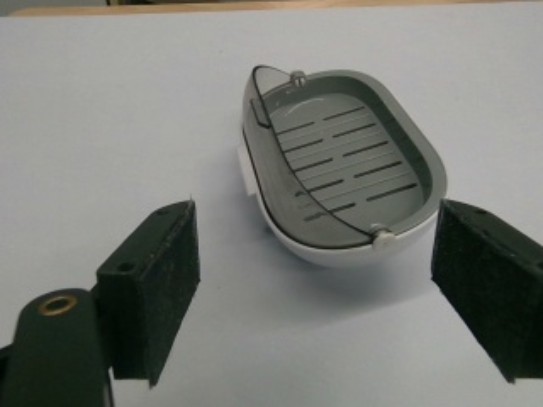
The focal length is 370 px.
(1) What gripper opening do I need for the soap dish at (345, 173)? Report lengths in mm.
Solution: ~99 mm
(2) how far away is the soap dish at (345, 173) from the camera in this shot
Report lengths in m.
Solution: ~0.193 m
